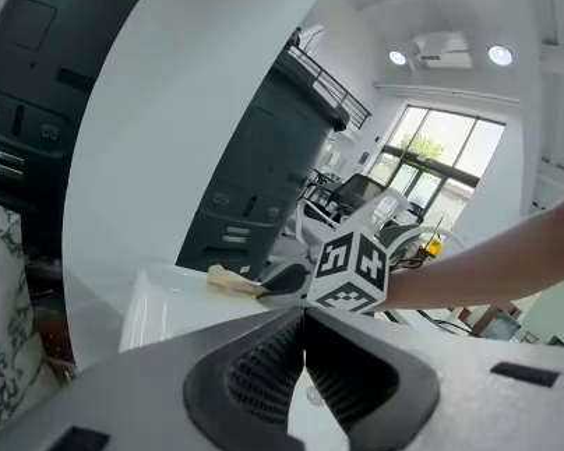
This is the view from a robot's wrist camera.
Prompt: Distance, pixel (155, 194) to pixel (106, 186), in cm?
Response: 7.8

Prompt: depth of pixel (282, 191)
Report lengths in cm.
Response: 79.9

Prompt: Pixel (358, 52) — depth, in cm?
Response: 475.0

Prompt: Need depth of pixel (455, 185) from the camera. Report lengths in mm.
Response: 4267

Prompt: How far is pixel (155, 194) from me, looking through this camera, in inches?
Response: 12.2

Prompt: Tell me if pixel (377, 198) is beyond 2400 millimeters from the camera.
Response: No.

